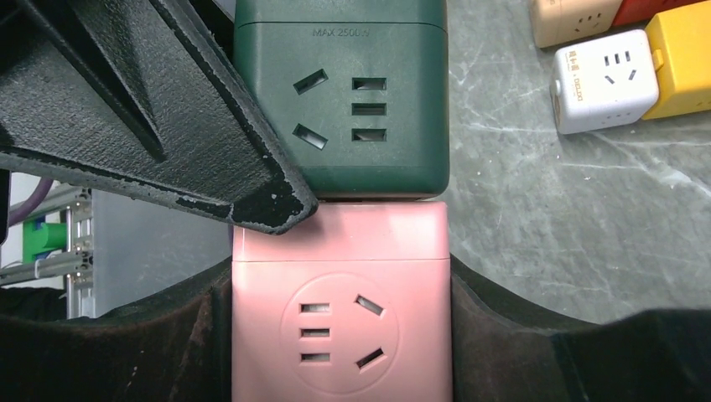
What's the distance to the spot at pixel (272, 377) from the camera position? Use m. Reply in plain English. The spot at pixel (272, 377) appears at a camera distance of 0.094m.
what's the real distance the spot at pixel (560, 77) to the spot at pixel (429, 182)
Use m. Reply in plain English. Measured point to point, the spot at pixel (560, 77) and the spot at pixel (429, 182) are 0.241m apart.
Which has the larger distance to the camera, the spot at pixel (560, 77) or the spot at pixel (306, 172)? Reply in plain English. Of the two, the spot at pixel (560, 77) and the spot at pixel (306, 172), the farther is the spot at pixel (560, 77).
